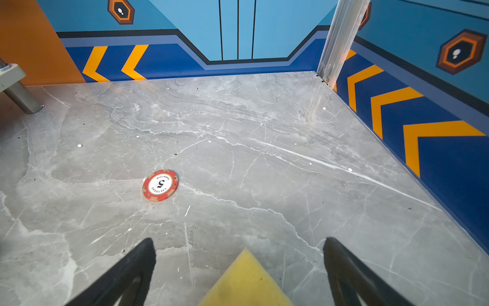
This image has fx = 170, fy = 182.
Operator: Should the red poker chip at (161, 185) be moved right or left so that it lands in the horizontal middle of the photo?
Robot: Right.
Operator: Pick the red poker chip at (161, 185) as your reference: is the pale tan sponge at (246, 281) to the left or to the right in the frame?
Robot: Right.
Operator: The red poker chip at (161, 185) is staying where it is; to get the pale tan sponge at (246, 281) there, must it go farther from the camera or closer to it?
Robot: Farther.
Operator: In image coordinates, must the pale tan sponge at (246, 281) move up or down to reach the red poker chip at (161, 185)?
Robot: Up.
